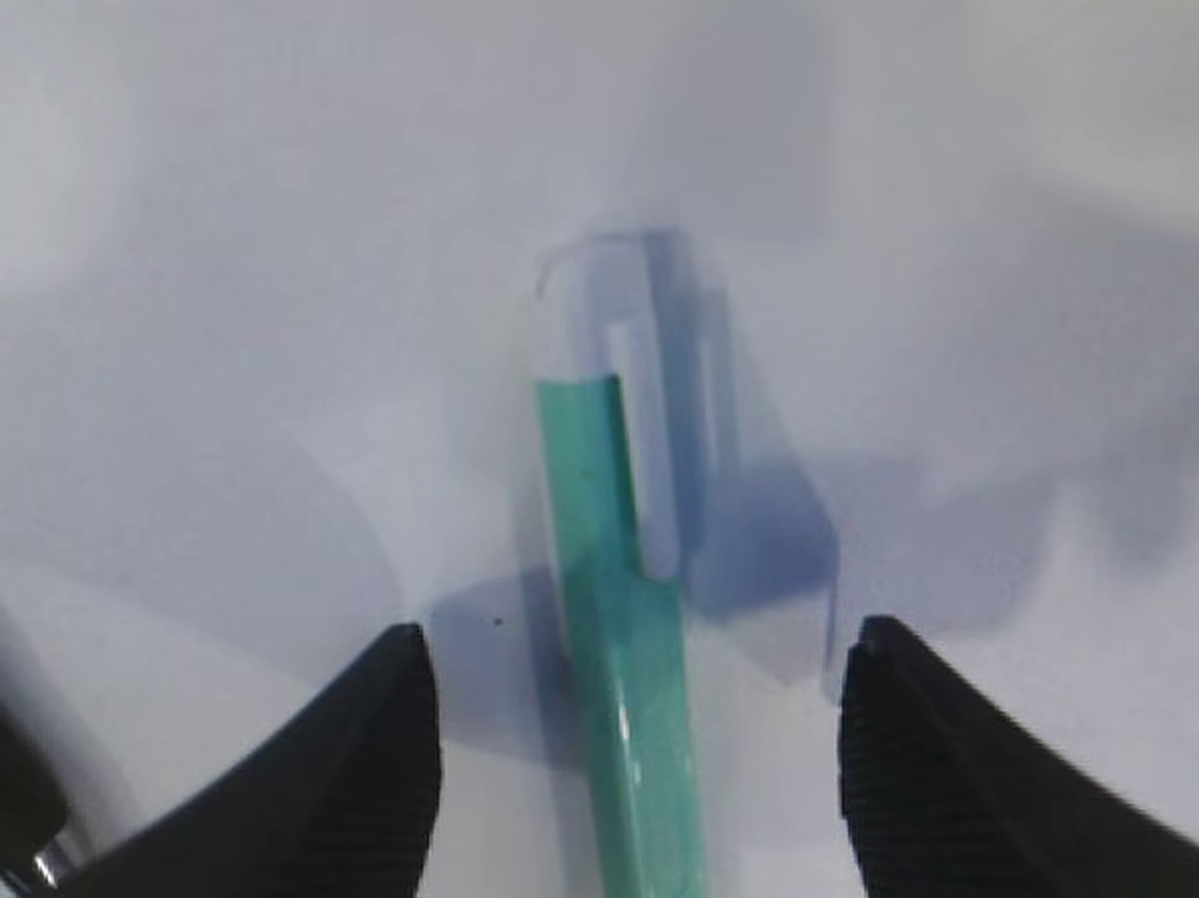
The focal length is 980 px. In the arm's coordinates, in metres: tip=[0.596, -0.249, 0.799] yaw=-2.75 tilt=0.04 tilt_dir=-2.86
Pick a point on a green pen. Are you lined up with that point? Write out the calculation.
Green pen: at (598, 379)
Where the gripper would land: (636, 649)
Offset right in the picture: about -0.004 m
Offset up in the picture: about 0.037 m
Picture right, in the arm's axes = (cos(yaw), sin(yaw)) = (cos(-2.75), sin(-2.75)) = (-0.924, -0.382)
Picture up, in the arm's axes = (-sin(yaw), cos(yaw)) = (0.382, -0.924)
Move = offset right * picture right + offset up * picture up = -0.004 * (-0.924, -0.382) + 0.037 * (0.382, -0.924) = (0.018, -0.033) m
Target = tip + move = (0.596, -0.249) + (0.018, -0.033) = (0.614, -0.282) m
Length of the move = sqrt(0.018^2 + (-0.033)^2) = 0.038 m
Lined up (within 0.02 m)? 0.038 >= 0.02, so no
